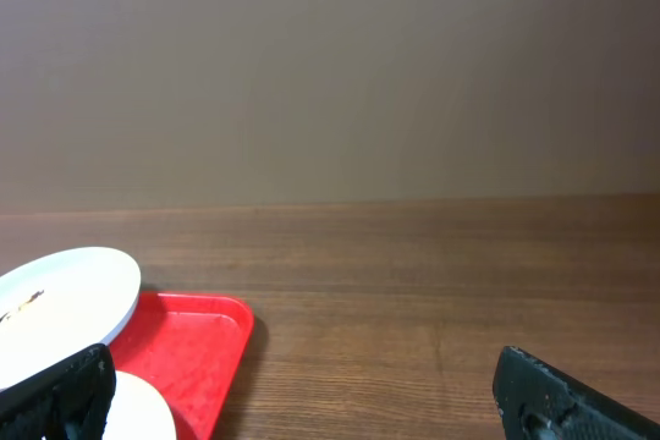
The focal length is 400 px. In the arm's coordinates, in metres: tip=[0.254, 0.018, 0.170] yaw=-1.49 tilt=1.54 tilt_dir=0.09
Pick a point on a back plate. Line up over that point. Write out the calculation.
Back plate: pixel (33, 314)
Going straight down, the gripper lands: below the picture
Error right in the picture: about -0.297 m
Error up in the picture: about 0.248 m
Picture right, in the arm's axes = (cos(yaw), sin(yaw)) = (cos(-1.49), sin(-1.49)) = (0.081, -0.997)
Picture up, in the arm's axes = (-sin(yaw), cos(yaw)) = (0.997, 0.081)
Move = error right * picture right + error up * picture up = -0.297 * (0.081, -0.997) + 0.248 * (0.997, 0.081) = (0.223, 0.316) m
Target = tip + move = (0.254, 0.018) + (0.223, 0.316) = (0.477, 0.334) m
Distance to move = sqrt(0.223^2 + 0.316^2) = 0.387 m
Lined up before moving (within 0.02 m)? 0.387 >= 0.02, so no
